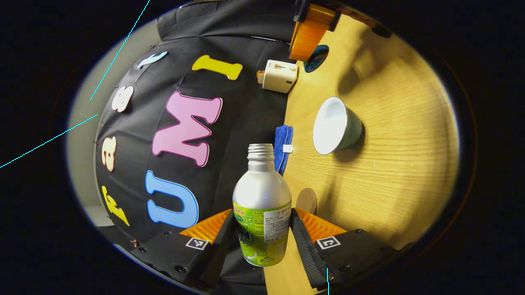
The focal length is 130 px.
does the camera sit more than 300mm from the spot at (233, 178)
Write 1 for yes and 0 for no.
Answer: 1
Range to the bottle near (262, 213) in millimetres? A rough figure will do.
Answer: 94
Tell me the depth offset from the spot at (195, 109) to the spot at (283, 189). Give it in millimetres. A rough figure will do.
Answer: -323
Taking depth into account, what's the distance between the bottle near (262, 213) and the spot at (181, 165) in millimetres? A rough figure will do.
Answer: 426
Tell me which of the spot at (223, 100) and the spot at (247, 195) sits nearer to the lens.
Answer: spot at (247, 195)
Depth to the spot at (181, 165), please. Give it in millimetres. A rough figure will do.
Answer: 405
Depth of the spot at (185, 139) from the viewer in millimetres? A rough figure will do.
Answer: 412
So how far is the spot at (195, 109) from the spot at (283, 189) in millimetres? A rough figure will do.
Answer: 472
